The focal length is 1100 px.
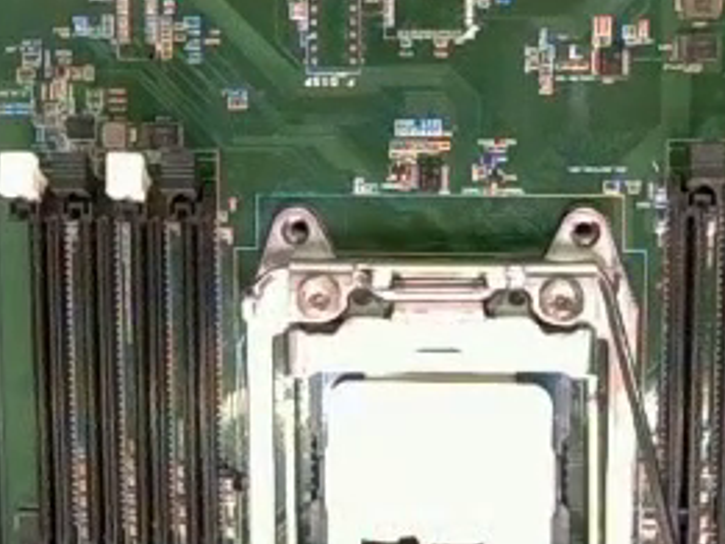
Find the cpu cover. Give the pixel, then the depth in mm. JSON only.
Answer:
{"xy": [437, 292], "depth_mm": 212}

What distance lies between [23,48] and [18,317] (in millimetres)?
54

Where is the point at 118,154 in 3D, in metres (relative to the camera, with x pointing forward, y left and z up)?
(0.216, 0.048, 0.023)

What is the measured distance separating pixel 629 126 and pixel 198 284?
89 millimetres

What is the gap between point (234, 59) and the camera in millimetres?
212

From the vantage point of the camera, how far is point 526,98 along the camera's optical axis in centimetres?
20.9

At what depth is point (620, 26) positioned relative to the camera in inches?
8.08

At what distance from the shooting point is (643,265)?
8.37 inches

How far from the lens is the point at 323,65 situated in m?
0.210

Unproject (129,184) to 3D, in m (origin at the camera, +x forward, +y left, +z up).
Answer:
(0.199, 0.043, 0.016)

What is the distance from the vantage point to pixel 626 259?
0.699 ft

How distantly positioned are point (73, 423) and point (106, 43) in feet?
0.254

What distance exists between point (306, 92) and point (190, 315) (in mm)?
49

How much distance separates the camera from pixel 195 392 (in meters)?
0.221

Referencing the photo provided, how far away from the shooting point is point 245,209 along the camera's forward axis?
0.712 feet
